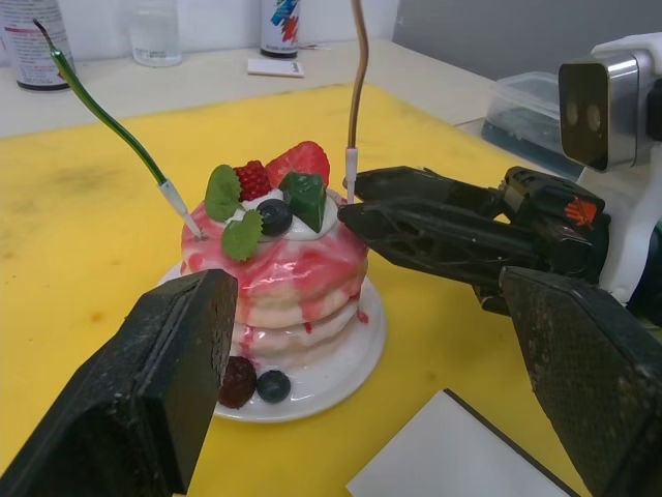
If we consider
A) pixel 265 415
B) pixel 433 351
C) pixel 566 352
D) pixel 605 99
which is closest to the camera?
pixel 566 352

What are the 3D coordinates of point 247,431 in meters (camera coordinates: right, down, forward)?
(-0.037, 0.080, 0.178)

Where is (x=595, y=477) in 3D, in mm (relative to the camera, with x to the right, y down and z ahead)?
(44, 38, 67)

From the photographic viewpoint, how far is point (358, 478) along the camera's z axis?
165mm

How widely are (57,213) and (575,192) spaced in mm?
310

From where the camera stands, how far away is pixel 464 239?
146mm

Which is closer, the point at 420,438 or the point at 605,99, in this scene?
the point at 605,99

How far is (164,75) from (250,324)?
1.637ft

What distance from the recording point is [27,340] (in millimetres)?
200

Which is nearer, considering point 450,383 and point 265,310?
point 265,310

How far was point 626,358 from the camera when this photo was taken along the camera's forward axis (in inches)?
2.37

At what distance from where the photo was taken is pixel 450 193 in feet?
0.655

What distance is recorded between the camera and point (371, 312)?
22.1cm

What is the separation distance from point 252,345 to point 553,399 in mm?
121

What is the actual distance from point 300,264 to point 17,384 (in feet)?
0.470

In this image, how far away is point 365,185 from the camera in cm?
20.3

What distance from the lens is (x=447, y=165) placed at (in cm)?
39.9

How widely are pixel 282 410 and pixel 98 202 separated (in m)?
0.219

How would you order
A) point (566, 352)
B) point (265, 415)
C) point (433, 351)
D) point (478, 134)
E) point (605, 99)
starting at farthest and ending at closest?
point (478, 134) > point (433, 351) > point (265, 415) > point (605, 99) > point (566, 352)

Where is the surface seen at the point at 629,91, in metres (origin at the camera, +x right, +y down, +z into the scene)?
(0.099, -0.052, 0.134)

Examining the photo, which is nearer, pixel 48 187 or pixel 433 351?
pixel 433 351

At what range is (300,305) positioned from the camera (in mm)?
164
